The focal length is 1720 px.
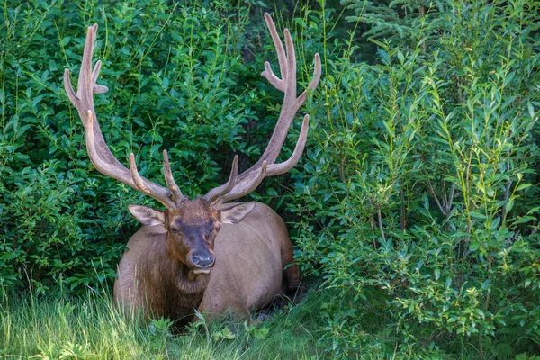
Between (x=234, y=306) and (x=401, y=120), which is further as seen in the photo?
(x=234, y=306)

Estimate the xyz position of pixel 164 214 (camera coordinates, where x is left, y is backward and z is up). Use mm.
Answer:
(768, -12492, -252)

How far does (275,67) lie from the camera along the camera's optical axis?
15.8 meters

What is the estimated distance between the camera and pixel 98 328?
11.2 metres

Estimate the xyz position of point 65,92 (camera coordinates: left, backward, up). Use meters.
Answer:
(1.59, -13.34, 0.68)

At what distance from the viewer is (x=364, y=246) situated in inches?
453

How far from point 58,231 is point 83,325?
167 cm

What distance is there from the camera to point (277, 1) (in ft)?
65.3

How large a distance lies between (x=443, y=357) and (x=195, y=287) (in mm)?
2133

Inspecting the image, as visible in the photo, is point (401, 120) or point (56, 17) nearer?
point (401, 120)

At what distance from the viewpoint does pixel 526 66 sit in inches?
440

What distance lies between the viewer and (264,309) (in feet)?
49.2

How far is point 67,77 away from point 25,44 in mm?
1503

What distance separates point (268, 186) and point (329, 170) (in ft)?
10.5

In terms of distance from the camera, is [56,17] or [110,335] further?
[56,17]

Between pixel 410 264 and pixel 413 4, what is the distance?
3.50 m

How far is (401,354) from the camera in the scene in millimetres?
10914

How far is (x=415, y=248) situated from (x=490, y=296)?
642mm

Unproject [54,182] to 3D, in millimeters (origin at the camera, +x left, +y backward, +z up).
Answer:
(1672, -13344, -17)

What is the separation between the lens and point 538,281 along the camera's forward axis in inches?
401

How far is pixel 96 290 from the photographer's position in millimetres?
12789
